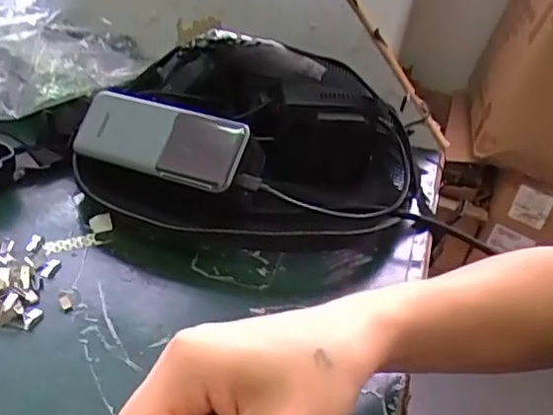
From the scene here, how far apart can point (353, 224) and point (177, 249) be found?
0.124 m

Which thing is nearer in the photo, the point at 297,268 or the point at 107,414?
the point at 107,414

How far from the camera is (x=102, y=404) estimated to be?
12.08 inches

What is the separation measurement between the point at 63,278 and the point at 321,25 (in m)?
0.340

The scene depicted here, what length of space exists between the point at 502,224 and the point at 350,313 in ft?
4.402

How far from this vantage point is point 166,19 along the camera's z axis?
0.579 m

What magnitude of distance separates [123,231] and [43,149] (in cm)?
11.8

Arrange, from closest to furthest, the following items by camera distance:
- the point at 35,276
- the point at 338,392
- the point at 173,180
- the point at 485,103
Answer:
the point at 338,392
the point at 35,276
the point at 173,180
the point at 485,103

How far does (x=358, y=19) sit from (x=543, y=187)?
1033 millimetres

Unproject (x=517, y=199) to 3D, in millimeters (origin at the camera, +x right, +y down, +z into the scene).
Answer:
(568, -18, 1412)

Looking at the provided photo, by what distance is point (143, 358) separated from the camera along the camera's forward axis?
0.335m

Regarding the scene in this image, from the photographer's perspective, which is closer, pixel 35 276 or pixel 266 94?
pixel 35 276

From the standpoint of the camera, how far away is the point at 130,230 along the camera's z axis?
0.422 meters

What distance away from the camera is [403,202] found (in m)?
0.450

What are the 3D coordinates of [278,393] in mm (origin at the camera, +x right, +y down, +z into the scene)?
(1, 68, 217)

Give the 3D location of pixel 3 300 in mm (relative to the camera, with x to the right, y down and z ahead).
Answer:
(-163, 55, 352)

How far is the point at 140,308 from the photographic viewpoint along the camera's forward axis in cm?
36.6

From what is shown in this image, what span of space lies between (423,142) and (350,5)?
14.5cm

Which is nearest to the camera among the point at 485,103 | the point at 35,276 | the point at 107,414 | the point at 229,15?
the point at 107,414

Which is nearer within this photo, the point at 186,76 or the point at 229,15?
the point at 186,76

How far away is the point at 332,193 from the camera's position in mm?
483

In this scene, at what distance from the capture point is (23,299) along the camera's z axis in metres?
0.357

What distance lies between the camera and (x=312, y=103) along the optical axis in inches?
18.14
